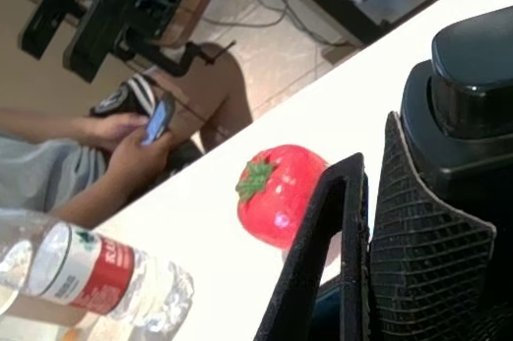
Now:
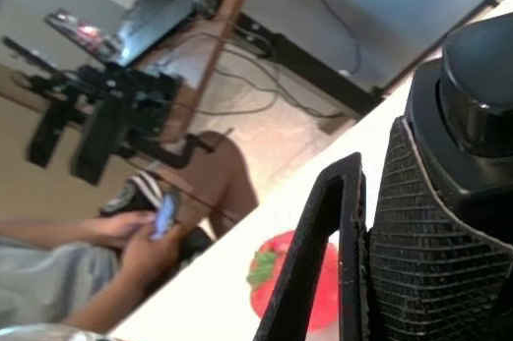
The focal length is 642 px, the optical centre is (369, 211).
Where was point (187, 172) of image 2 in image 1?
[184, 81]
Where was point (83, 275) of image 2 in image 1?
[68, 173]
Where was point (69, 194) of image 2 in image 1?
[61, 88]
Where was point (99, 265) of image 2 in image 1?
[85, 165]
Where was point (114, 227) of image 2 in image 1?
[105, 128]
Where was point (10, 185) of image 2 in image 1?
[0, 72]
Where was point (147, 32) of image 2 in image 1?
out of view
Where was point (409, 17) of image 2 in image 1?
out of view
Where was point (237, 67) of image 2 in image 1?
out of view
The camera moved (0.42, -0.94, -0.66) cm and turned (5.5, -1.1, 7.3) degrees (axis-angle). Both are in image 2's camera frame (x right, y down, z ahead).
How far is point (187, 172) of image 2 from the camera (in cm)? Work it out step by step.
Same point in image 1: (184, 81)
Lens distortion: small
With the camera's turn undone = (184, 81) rotated by (-5.5, 1.1, -7.3) degrees = (189, 168)
Parallax in y = 168 - 172 = -4 px, too small to triangulate
Depth ≈ 120.7 cm
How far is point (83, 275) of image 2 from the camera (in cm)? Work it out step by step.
Same point in image 1: (68, 173)
Lens distortion: small
With the camera's turn undone = (68, 173) rotated by (-5.5, 1.1, -7.3) degrees = (84, 272)
Parallax in y = 272 - 275 = -3 px, too small to triangulate
Depth ≈ 113.5 cm
